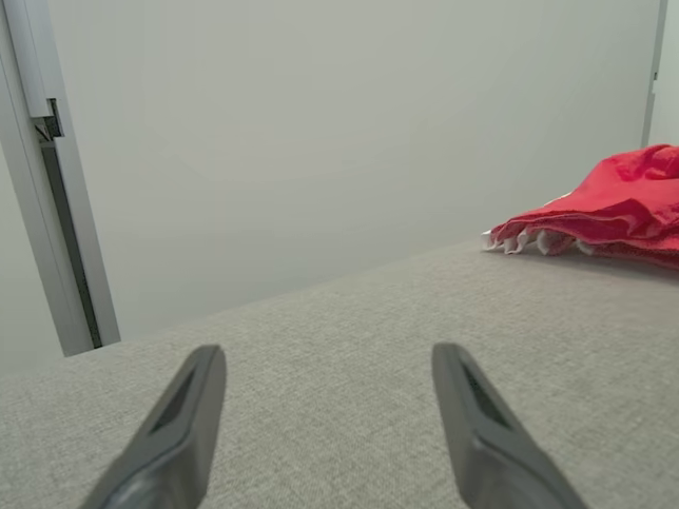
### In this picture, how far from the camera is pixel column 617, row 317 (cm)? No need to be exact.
27 cm

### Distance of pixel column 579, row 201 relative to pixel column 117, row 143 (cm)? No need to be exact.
45 cm

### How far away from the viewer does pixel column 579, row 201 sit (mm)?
385 mm

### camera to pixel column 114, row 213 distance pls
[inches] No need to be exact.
22 in

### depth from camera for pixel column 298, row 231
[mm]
694 mm

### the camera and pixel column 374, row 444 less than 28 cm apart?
Yes

